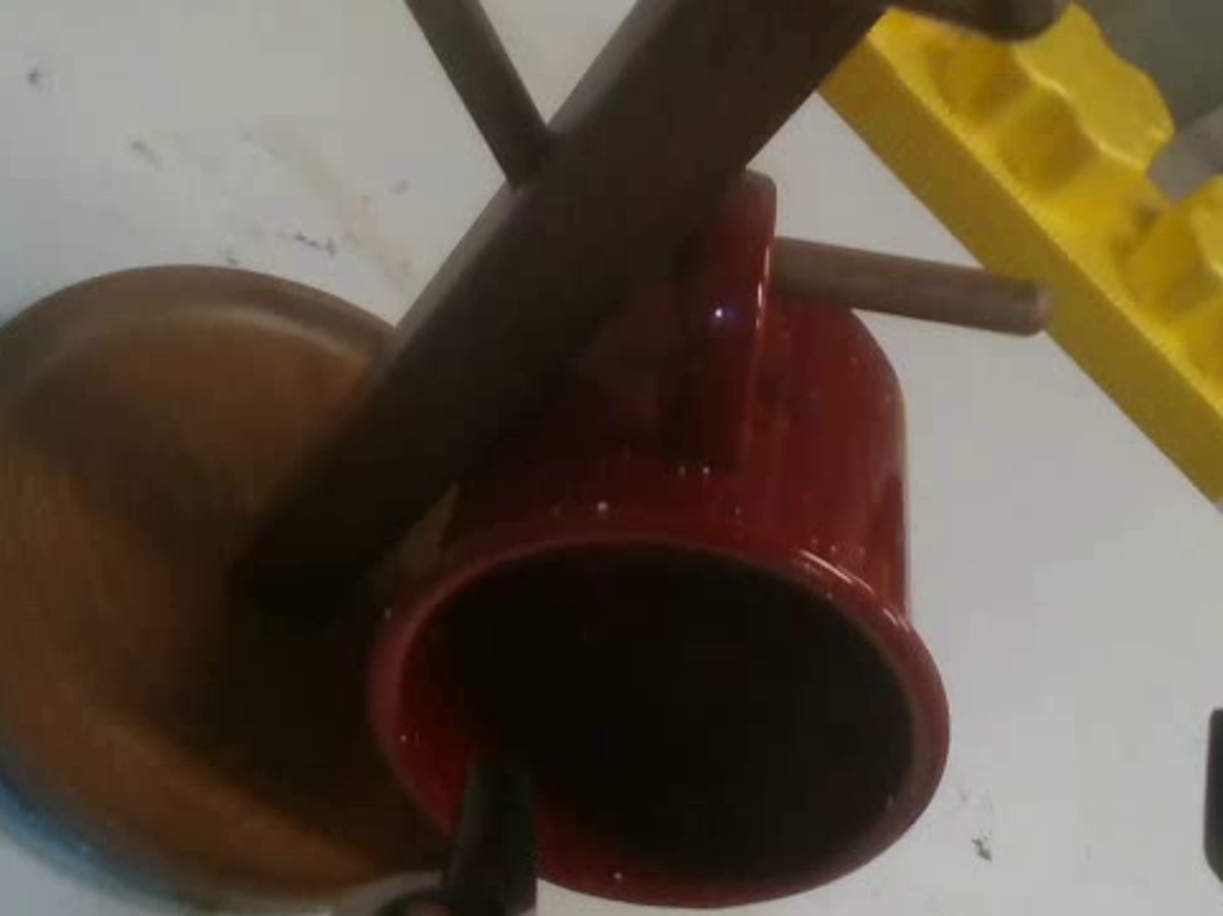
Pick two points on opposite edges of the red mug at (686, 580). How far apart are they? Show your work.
Real size ≈ 9.1 cm
Endpoints: (532, 440), (930, 802)
Apparent size = √((930 − 532)² + (802 − 440)²) = 538 px
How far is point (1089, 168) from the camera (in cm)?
82.3
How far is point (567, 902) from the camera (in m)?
0.336
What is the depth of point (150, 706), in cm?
28.7
